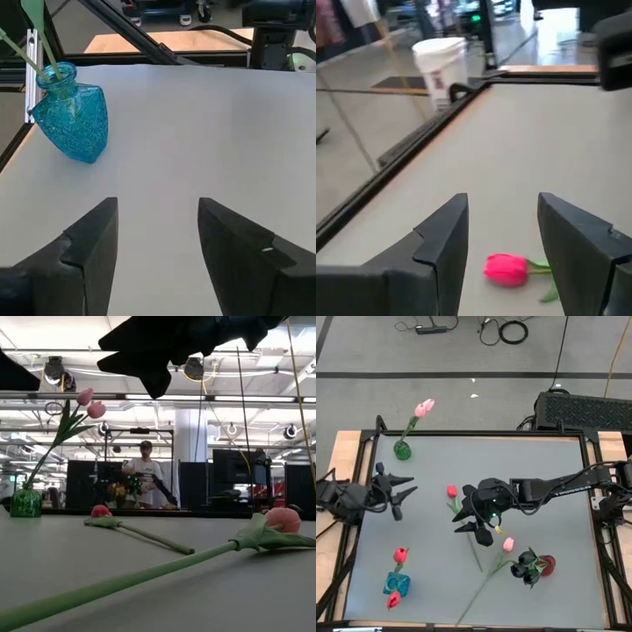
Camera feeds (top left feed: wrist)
Looking at the image, does the blue vase seen at x=71, y=123 sit to the right of the end effector? (Y/N)

N

What's the approach distance from the fingertips to the blue vase seen at x=71, y=123 in m? No need to be exact.

0.22 m along the approach axis.

